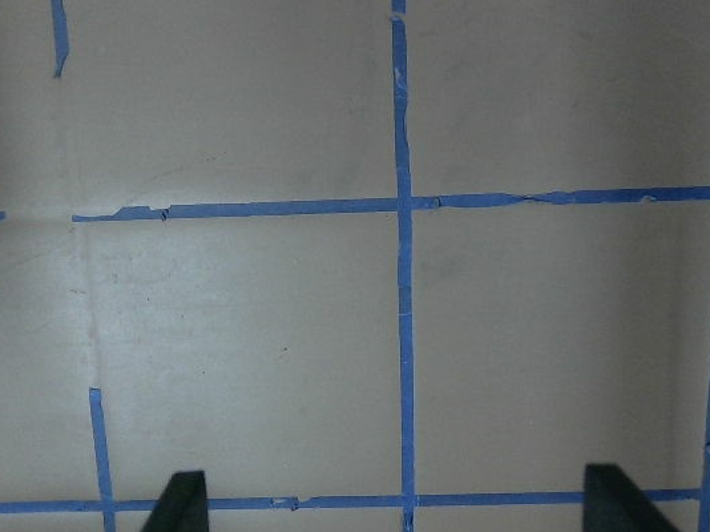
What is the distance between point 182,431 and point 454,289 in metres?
0.24

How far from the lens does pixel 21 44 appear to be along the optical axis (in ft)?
1.43

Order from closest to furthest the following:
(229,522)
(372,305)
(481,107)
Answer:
(481,107) < (372,305) < (229,522)

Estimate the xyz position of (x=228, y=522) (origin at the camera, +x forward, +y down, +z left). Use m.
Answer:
(0.505, 0.209, 0.104)

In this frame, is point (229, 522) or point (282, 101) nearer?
point (282, 101)

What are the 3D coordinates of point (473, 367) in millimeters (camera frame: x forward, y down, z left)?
(477, 79, -92)

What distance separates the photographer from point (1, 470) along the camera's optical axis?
50.0cm

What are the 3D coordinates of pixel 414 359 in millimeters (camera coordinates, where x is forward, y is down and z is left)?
(477, 72, -46)

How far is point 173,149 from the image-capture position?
449 mm

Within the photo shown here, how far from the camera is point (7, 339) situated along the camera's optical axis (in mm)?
479

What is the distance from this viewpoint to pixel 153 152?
45.0 centimetres

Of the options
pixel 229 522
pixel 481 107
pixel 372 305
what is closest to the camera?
pixel 481 107

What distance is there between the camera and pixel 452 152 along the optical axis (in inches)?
17.58

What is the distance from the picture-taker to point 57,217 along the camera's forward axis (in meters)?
0.46

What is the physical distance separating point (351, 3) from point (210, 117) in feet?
0.42

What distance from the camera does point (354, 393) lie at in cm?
48.3

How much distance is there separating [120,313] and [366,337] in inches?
7.50

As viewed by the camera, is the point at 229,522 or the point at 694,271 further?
the point at 229,522

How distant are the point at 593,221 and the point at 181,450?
14.38 inches

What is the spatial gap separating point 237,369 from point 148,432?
91mm

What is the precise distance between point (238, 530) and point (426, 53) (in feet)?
1.32

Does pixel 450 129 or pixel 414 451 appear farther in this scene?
pixel 414 451

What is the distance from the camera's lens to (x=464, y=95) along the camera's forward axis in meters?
0.44
